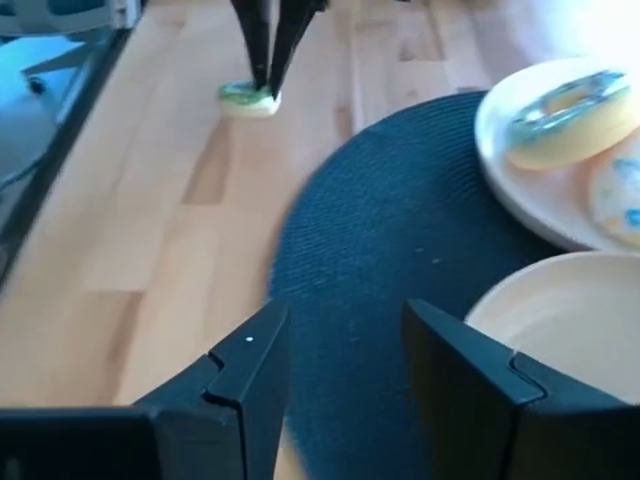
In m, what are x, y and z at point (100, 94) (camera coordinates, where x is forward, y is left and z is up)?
(0.390, 0.202, 0.134)

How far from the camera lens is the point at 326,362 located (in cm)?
23.7

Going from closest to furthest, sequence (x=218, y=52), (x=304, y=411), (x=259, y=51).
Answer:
(x=304, y=411)
(x=259, y=51)
(x=218, y=52)

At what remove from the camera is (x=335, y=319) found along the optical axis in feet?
0.824

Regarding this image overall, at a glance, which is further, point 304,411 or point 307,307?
point 307,307

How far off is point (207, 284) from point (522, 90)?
0.923 ft

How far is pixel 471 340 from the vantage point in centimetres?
7.9

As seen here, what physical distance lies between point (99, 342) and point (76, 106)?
23.6 centimetres

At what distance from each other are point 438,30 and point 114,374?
42.0 centimetres

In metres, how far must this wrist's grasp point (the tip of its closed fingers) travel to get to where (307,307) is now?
0.149

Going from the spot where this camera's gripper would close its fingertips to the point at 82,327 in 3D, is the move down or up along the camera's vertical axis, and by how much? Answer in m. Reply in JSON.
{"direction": "down", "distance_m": 0.033}

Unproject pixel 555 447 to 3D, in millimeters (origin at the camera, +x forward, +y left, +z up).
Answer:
(51, -28, -24)

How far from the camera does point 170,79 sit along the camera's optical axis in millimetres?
400

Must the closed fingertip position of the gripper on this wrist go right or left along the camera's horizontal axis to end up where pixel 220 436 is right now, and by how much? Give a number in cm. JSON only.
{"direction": "left", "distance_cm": 2.0}

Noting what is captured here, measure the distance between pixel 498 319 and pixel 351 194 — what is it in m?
0.132

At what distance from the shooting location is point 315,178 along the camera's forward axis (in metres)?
0.317

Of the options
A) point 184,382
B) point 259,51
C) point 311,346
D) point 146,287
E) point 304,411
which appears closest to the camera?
point 184,382

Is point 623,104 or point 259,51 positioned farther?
point 259,51

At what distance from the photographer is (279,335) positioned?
0.276 feet

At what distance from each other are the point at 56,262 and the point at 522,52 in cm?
43.0

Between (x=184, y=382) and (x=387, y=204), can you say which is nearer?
(x=184, y=382)

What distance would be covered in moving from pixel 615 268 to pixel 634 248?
3.2cm

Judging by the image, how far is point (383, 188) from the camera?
1.015 feet

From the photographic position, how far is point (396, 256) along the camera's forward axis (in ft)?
0.904

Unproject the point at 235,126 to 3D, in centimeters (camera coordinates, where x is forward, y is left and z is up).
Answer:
(35.6, 7.0, 9.5)

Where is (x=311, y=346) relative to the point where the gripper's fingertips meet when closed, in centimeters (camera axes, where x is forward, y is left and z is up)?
(13.3, 1.3, -4.1)

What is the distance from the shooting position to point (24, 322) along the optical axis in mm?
255
